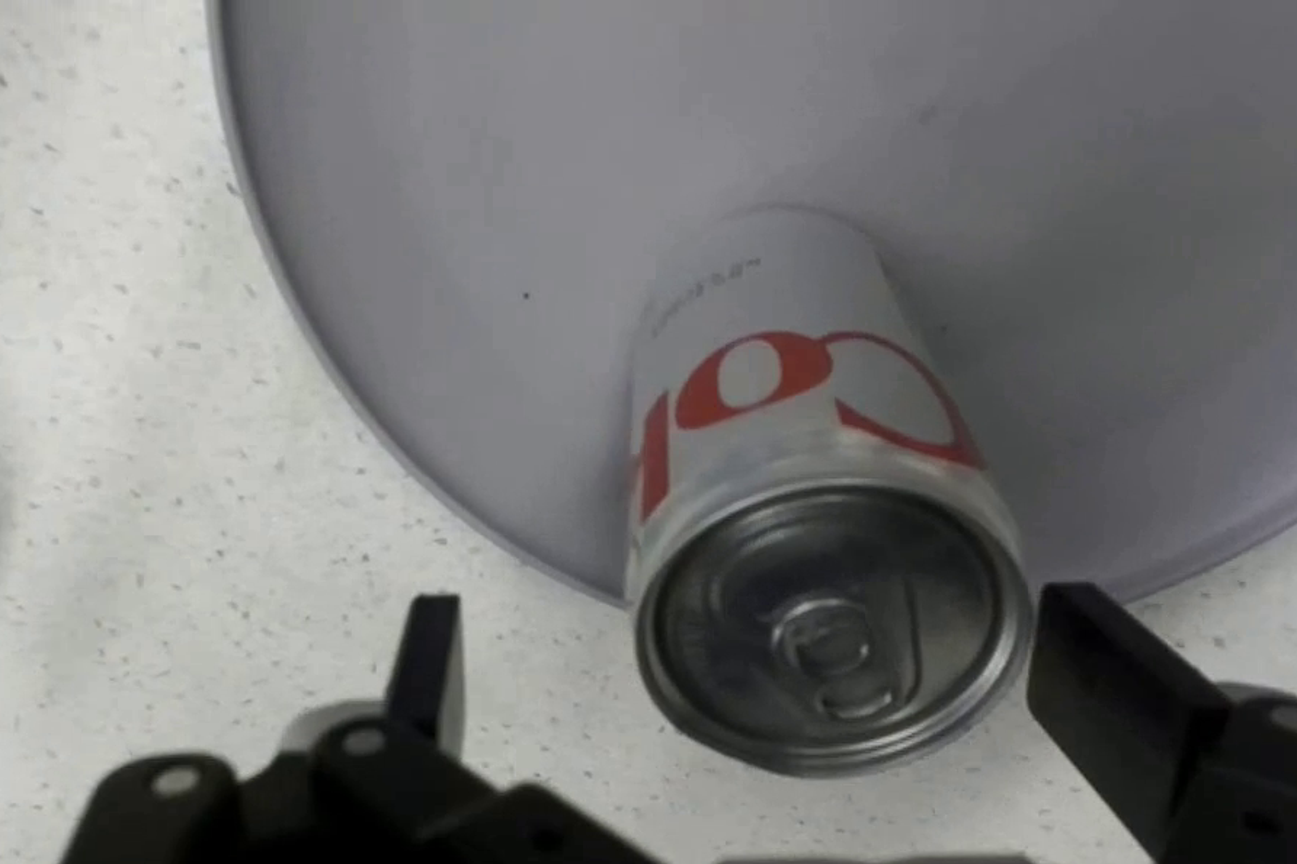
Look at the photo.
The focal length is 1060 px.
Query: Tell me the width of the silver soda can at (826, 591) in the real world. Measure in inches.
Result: 2.0
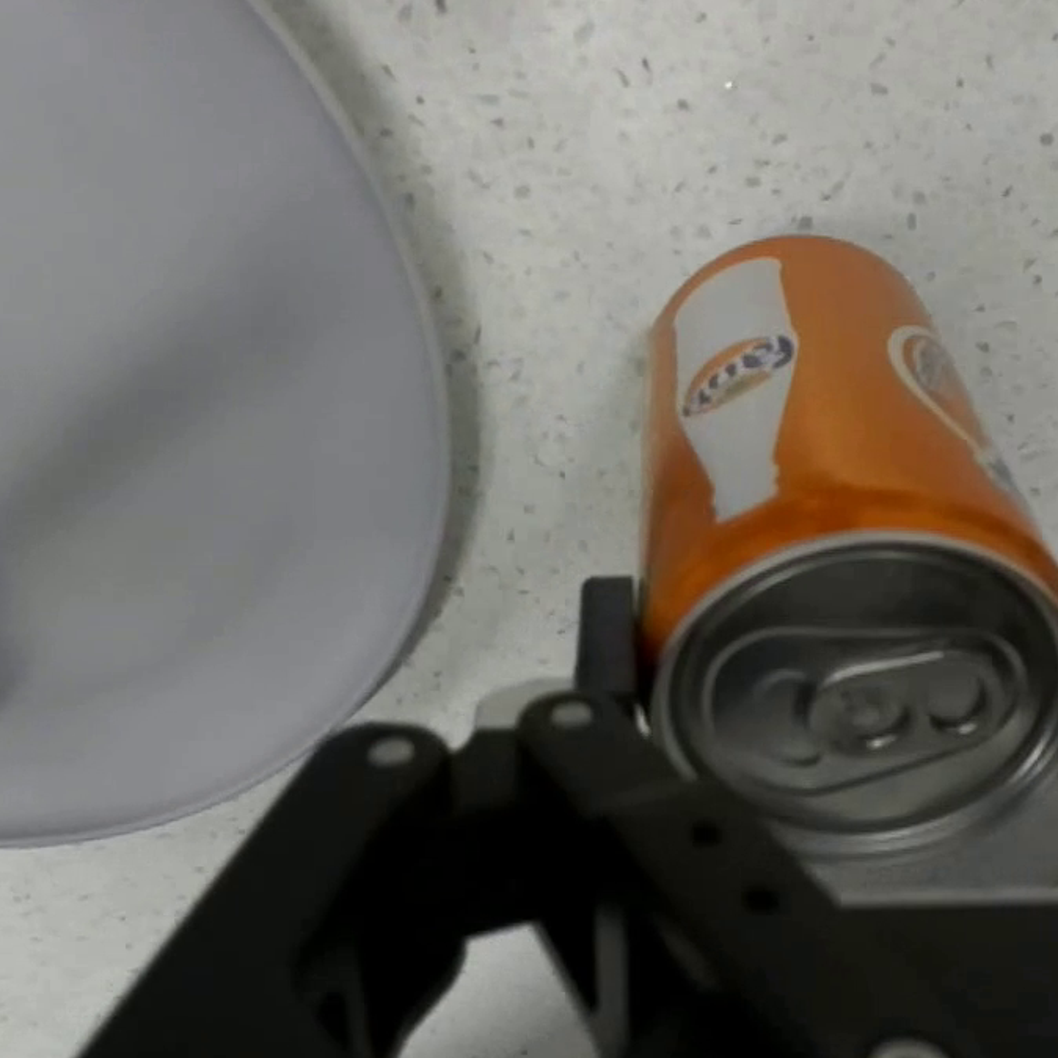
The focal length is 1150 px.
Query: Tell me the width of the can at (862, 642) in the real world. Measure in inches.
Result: 2.2
